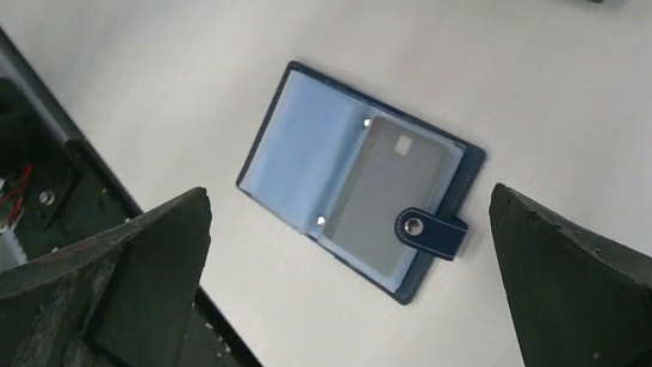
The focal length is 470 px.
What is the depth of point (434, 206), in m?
0.277
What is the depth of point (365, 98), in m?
0.312
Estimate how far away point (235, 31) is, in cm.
38.3
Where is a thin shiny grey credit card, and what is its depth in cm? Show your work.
Position in the image: (399, 170)
Opposite edges: (360, 261), (417, 132)
Apparent span = √((417 - 360)² + (261 - 132)²) = 141 px
Actual span ≈ 8.8 cm
Distance from the camera = focal length · actual span / apparent span = 470 · 8.8 / 141 = 29.3 cm
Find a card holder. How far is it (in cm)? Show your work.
Position in the image: (372, 182)
Opposite edges: (328, 251), (395, 110)
Apparent span = √((395 - 328)² + (251 - 110)²) = 156 px
Actual span ≈ 10.1 cm
Distance from the camera = focal length · actual span / apparent span = 470 · 10.1 / 156 = 30.4 cm
